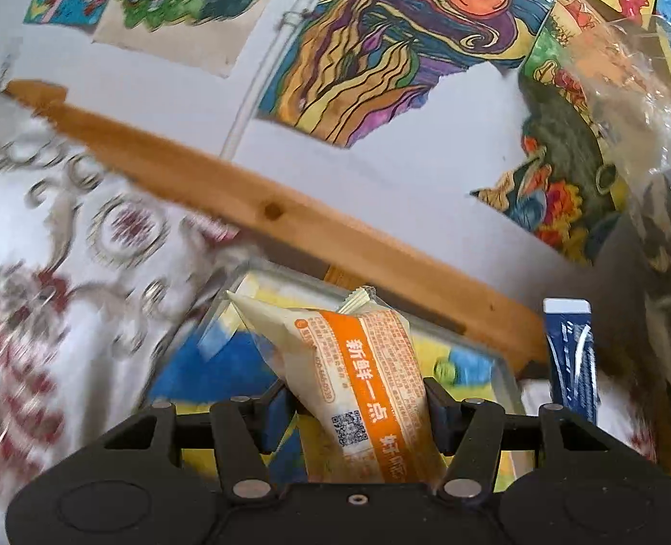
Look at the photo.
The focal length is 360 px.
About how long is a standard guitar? About one metre.
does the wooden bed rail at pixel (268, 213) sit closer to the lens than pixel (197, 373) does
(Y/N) N
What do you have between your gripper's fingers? An orange-and-cream snack packet.
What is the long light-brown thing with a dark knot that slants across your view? It is a wooden rail or beam.
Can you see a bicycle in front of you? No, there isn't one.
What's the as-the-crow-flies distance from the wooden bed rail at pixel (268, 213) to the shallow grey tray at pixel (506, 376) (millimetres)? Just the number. 345
